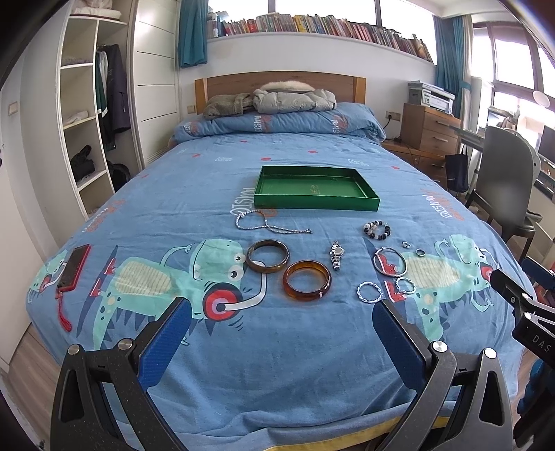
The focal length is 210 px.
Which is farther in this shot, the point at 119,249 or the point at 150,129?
the point at 150,129

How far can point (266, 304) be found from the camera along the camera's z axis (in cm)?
30.0

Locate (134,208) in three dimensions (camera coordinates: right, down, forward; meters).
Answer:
(-0.455, -0.086, 0.541)

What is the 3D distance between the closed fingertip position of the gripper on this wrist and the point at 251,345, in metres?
0.165

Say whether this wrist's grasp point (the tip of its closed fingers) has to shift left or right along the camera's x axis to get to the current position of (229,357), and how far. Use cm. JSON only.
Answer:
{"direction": "left", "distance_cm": 6.8}

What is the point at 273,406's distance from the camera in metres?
0.194

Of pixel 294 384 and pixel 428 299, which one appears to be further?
pixel 428 299

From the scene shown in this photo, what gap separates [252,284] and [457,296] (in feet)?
1.203

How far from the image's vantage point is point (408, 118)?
5.245 feet

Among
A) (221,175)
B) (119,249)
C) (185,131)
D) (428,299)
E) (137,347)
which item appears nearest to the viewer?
(137,347)

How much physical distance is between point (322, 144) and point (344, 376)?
111.6cm

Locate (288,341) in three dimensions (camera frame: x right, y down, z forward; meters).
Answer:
(0.007, 0.136, 0.252)

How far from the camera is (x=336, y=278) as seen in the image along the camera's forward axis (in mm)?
333

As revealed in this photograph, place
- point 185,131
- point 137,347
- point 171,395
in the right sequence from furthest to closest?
point 185,131
point 171,395
point 137,347

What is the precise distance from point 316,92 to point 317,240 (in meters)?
1.508

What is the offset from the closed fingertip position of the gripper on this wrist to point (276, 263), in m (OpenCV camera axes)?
(-0.009, 0.012, 0.231)

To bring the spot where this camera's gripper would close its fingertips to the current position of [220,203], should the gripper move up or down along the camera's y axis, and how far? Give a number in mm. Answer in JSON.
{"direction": "up", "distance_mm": 118}

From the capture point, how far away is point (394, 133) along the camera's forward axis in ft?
5.956

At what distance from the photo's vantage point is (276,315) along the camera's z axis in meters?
0.284

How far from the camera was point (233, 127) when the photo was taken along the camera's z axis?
1.343 meters

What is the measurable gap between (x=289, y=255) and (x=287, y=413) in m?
0.253

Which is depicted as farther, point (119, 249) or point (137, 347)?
point (119, 249)

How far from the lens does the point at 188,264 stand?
0.360 m

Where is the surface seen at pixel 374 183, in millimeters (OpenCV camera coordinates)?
(309, -178, 653)

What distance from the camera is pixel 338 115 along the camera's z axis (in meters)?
1.342

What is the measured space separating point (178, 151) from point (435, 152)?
6.941 feet

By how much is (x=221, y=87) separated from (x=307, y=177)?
161.3cm
